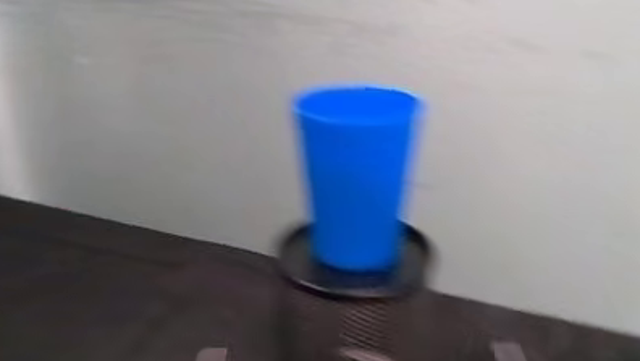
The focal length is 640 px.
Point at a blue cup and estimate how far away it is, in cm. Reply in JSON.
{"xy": [357, 130], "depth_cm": 28.3}
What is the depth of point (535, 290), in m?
0.77
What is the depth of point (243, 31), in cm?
79.4
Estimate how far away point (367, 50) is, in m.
0.74
